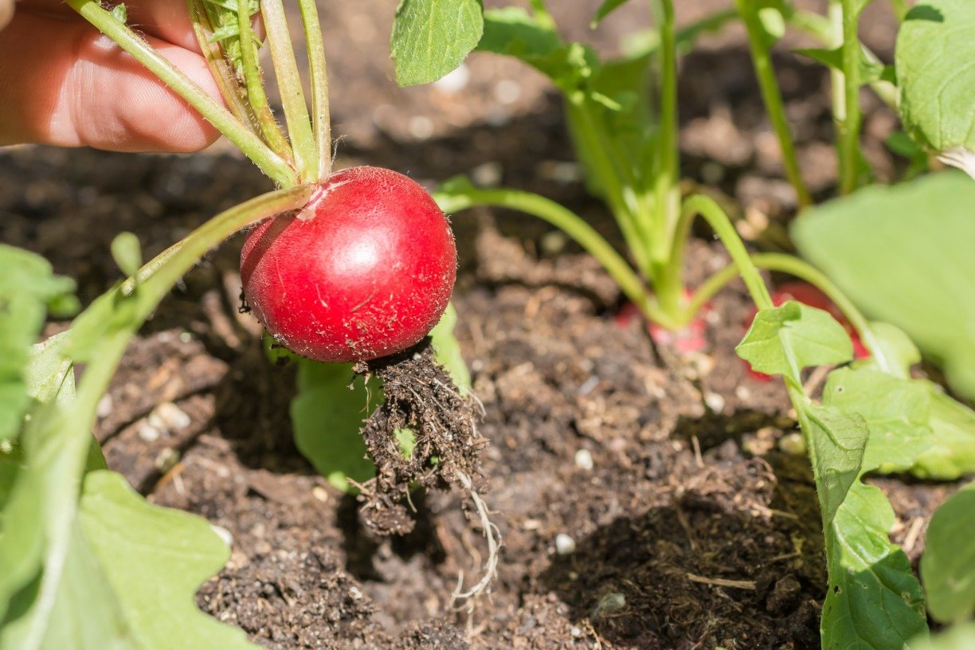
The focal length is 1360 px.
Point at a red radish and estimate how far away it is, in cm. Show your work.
Location: (352, 268)
Opposite edges: (252, 309), (449, 229)
Span in pixels = sqrt((449 - 252)^2 + (309 - 229)^2) = 213 px
True span ≈ 3.1 cm
Depth = focal length * true span / span in pixels = 1360 * 3.1 / 213 = 19.8 cm
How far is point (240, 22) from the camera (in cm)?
20.1
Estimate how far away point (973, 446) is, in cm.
22.2
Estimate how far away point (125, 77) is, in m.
0.23
